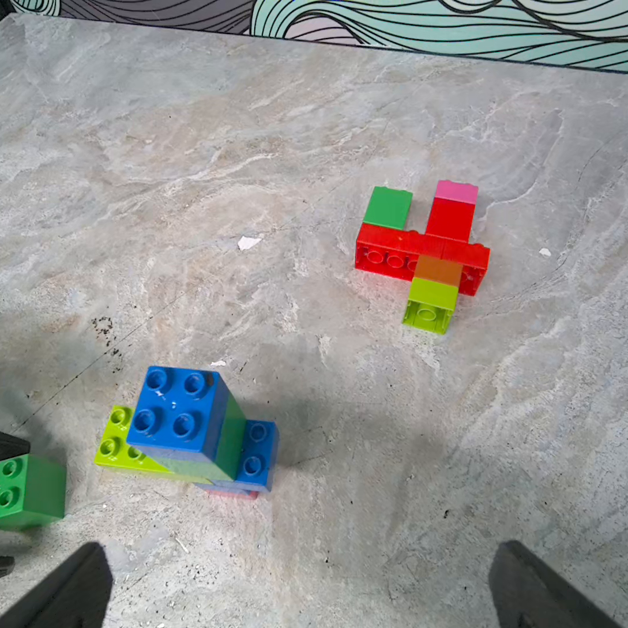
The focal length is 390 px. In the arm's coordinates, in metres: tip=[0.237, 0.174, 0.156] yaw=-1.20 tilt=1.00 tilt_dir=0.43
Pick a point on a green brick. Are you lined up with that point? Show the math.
Green brick: pixel (17, 486)
Going straight down, the gripper lands at: (315, 577)
Offset right in the image ≈ -0.179 m
Offset up in the image ≈ 0.043 m
Image right, in the arm's axes = (cos(yaw), sin(yaw)) = (cos(-1.20), sin(-1.20)) = (0.362, -0.932)
Image up, in the arm's axes = (-sin(yaw), cos(yaw)) = (0.932, 0.362)
Move = offset right × image right + offset up × image up = -0.179 × (0.362, -0.932) + 0.043 × (0.932, 0.362) = (-0.025, 0.182) m
Target = tip + move = (0.237, 0.174) + (-0.025, 0.182) = (0.212, 0.356) m
Length of the move = √((-0.025)² + 0.182²) = 0.184 m
Lined up (within 0.02 m)? 0.184 ≥ 0.02, so no
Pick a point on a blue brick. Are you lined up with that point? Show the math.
Blue brick: pixel (259, 438)
Going straight down, the gripper lands at: (315, 577)
Offset right in the image ≈ -0.026 m
Offset up in the image ≈ 0.060 m
Image right, in the arm's axes = (cos(yaw), sin(yaw)) = (cos(-1.20), sin(-1.20)) = (0.362, -0.932)
Image up, in the arm's axes = (-sin(yaw), cos(yaw)) = (0.932, 0.362)
Move = offset right × image right + offset up × image up = -0.026 × (0.362, -0.932) + 0.060 × (0.932, 0.362) = (0.047, 0.046) m
Target = tip + move = (0.237, 0.174) + (0.047, 0.046) = (0.284, 0.220) m
Length of the move = √(0.047² + 0.046²) = 0.066 m
Lined up (within 0.02 m)? 0.066 ≥ 0.02, so no
